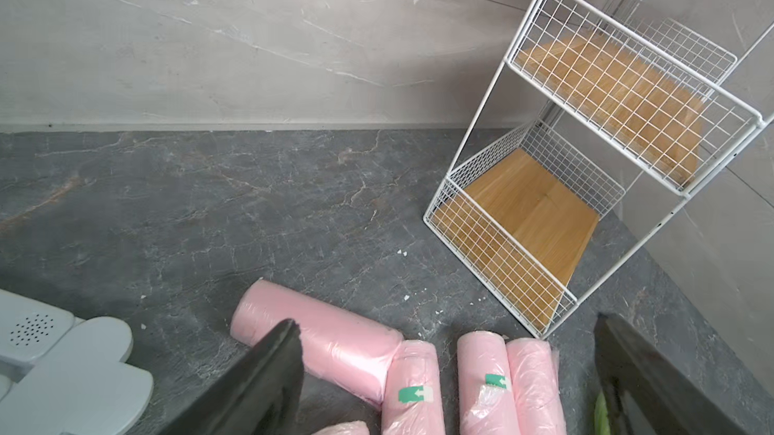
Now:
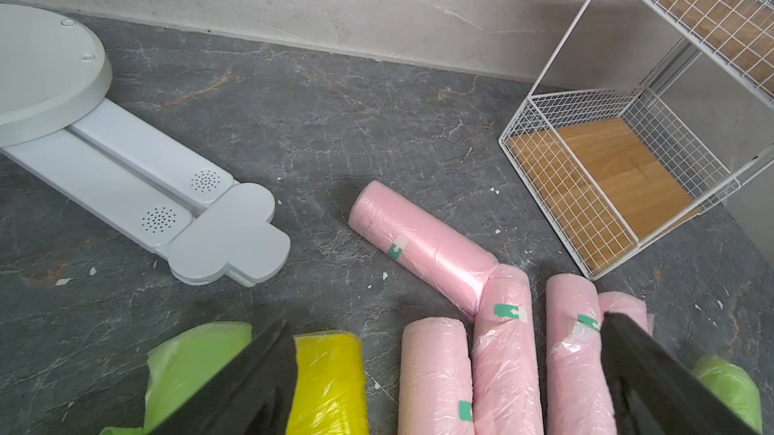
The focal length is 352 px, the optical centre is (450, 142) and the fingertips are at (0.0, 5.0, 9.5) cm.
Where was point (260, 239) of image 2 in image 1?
[111, 386]
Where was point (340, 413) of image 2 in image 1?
out of view
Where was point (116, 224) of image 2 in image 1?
out of view
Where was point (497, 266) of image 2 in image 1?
[401, 344]
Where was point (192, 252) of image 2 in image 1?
[8, 432]
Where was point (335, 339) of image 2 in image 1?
out of view
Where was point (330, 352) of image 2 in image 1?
out of view
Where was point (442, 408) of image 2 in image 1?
out of view
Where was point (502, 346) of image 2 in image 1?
out of view
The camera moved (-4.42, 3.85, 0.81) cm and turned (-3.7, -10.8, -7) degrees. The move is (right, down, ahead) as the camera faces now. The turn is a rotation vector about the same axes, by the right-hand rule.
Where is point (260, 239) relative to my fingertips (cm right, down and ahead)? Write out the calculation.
Match in image 1: (111, 386)
Lens distortion: small, but non-square pixels can throw off triangulation
Depth by eye ≈ 26.4 cm
Right of the camera ≈ -14.2 cm
Down from the camera ≈ 6.9 cm
Offset = (right, down, depth) - fingertips = (-14.2, 6.9, 26.4) - (0.0, 5.0, 9.5) = (-14.2, 1.9, 16.9) cm
Between the fingers? no
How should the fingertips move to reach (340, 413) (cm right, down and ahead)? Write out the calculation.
Match in image 1: out of view, so can't triangulate
Depth by eye ≈ 20.0 cm
Right of the camera ≈ -6.2 cm
Down from the camera ≈ 14.5 cm
Offset = (right, down, depth) - fingertips = (-6.2, 14.5, 20.0) - (0.0, 5.0, 9.5) = (-6.2, 9.5, 10.5) cm
Between the fingers? no
